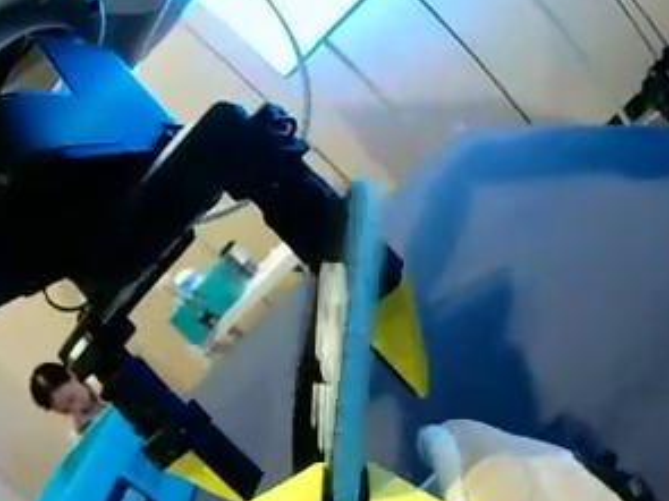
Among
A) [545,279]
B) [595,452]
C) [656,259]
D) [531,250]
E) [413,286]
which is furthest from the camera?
[413,286]

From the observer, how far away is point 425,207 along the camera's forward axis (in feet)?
2.332

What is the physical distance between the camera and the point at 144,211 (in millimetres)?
141

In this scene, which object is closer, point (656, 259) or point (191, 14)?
point (656, 259)

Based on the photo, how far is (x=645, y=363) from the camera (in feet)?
0.670

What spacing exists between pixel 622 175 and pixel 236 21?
1.576 metres

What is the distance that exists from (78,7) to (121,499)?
18.60 inches

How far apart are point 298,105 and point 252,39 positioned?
53.1cm

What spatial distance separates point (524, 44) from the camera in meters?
1.902

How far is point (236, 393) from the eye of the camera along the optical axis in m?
0.723

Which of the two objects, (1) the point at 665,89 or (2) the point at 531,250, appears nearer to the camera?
(2) the point at 531,250

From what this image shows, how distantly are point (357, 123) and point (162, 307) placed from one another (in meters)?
1.406

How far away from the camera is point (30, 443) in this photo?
1.731 m

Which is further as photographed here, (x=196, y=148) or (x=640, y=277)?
(x=640, y=277)

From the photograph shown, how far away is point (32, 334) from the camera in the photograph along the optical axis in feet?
7.396

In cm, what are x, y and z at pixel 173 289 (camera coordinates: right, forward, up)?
(-69.7, 199.1, -16.0)

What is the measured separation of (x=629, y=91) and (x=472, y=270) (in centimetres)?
210.8

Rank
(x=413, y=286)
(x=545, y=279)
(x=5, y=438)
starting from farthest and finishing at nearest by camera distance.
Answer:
1. (x=5, y=438)
2. (x=413, y=286)
3. (x=545, y=279)

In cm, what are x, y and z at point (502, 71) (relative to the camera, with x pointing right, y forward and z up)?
(74.3, 195.8, 81.4)

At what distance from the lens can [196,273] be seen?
79.25 inches

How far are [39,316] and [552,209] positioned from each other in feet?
9.016

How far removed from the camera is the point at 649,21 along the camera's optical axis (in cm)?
176.3

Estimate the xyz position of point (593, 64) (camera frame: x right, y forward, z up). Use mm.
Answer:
(1195, 1894, 892)
